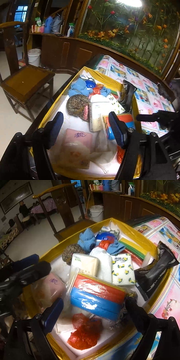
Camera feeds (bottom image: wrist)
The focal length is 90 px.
### Tell me the distance from the viewpoint to the lemon-print tissue pack near (123,270). (in mm)
158 millimeters

### How far from the camera would you say the red-and-blue sponge pack near (97,295) is? (in mm)
120 millimeters

### For the red plastic bag near (84,333) and the yellow-walled box near (136,234), whose distance to the camera is larger?
The yellow-walled box

### What's the distance from my viewpoint to the black sachet near (156,271)? (in mm)
136 millimeters

### Under 370 millimeters from the camera, the pink tissue pack near (51,289)? (yes/no)
Yes

### closer to camera: point (61,208) or point (73,262)?
Point (73,262)

### camera-to-point (77,255) minus camera-to-point (46,325)? (in mm)
90 millimeters

### Tell me if the cream tissue pack near (84,263) is beyond 60 millimeters from the camera. (yes/no)
Yes

